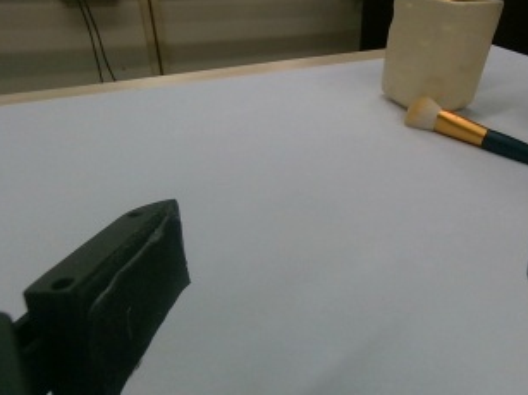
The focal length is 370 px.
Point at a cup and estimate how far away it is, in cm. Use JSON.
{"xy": [441, 48], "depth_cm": 33.8}
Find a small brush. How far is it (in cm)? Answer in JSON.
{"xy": [497, 141], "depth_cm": 32.3}
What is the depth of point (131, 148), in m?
0.29
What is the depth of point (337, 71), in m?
0.48
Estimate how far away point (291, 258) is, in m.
0.21
